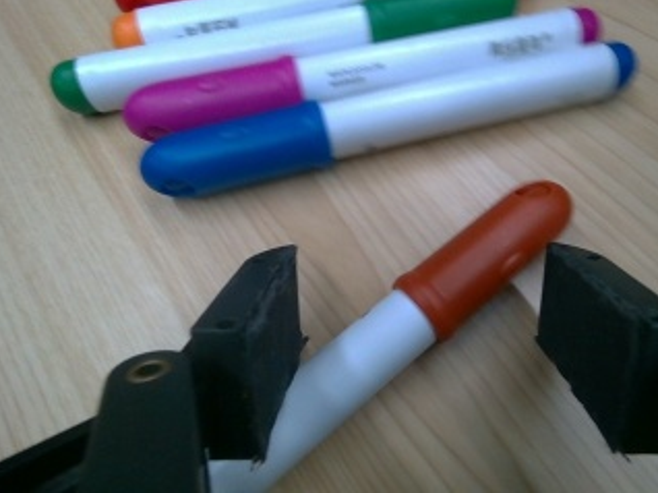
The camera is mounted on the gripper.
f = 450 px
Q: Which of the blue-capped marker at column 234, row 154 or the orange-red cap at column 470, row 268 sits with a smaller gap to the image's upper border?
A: the blue-capped marker
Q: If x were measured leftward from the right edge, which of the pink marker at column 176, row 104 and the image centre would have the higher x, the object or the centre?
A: the object
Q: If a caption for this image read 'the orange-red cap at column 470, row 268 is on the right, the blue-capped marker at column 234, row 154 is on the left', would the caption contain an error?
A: no
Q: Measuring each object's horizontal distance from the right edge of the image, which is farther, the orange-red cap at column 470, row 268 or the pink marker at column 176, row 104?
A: the pink marker
